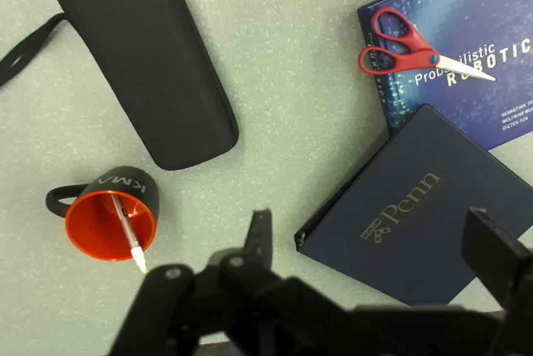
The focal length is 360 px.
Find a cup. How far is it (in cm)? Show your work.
Position in the image: (95, 235)
Opposite edges: (96, 179), (123, 260)
Span in pixels = √((123 − 96)² + (260 − 179)²) = 85 px
Physical span ≈ 9.4 cm
Depth = focal length × physical span / span in pixels = 360 × 9.4 / 85 = 39.8 cm
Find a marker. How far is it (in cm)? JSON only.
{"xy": [124, 219], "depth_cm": 41.0}
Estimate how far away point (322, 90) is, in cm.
45.2
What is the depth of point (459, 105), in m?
0.451
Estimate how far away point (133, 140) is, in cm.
43.7
